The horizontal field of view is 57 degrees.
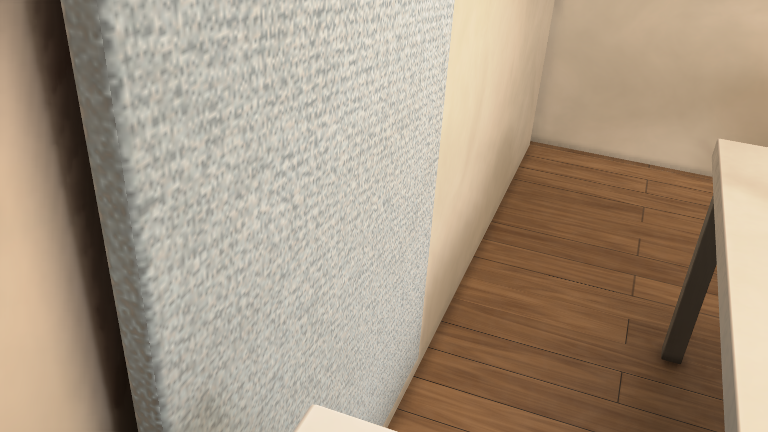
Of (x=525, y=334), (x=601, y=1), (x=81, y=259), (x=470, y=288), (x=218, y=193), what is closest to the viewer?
(x=81, y=259)

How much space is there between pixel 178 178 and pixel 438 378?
162.5cm

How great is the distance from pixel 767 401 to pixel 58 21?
1.068 meters

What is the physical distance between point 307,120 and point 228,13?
213 millimetres

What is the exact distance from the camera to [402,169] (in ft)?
3.939

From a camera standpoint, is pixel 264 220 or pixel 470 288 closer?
pixel 264 220

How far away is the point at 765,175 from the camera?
1733 mm

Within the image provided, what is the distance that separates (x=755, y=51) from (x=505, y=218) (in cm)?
132.1

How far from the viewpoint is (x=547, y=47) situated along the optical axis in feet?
10.983

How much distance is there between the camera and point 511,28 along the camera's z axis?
2309 millimetres

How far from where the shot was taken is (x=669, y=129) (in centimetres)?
332.0

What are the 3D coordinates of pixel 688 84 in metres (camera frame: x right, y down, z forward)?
(1.385, -0.598, 3.196)

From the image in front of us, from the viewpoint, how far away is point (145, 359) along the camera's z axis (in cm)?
61.4

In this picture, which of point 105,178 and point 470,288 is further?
point 470,288

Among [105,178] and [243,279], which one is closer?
[105,178]

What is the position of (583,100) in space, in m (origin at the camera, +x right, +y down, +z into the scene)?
(0.966, -0.559, 3.403)

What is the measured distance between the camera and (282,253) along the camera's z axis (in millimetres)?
810

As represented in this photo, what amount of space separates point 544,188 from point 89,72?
2.830m

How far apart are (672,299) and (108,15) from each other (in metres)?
2.392

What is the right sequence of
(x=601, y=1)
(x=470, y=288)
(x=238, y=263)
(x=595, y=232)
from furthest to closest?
(x=601, y=1) → (x=595, y=232) → (x=470, y=288) → (x=238, y=263)

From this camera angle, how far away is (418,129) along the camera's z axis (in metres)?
1.238

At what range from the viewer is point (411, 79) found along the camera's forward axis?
3.709 feet

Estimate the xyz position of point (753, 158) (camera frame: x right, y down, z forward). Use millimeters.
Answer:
(955, -149, 1816)
